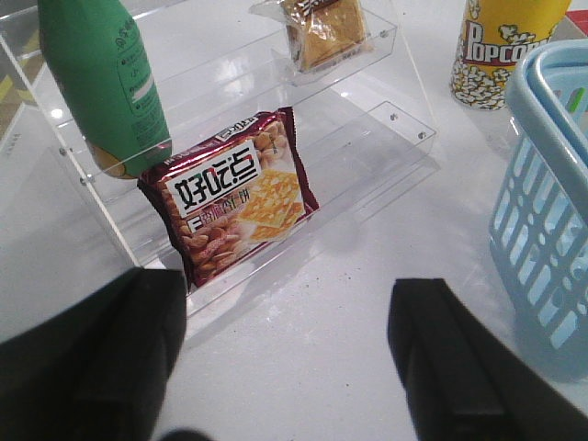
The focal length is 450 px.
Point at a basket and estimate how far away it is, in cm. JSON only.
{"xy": [539, 216], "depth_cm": 34.1}
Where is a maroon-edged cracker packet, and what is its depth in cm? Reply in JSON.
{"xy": [231, 195], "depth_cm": 38.2}
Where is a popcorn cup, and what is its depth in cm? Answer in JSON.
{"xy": [501, 29], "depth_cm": 49.6}
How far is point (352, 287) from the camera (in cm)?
42.5
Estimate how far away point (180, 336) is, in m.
0.109
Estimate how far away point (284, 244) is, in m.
0.458
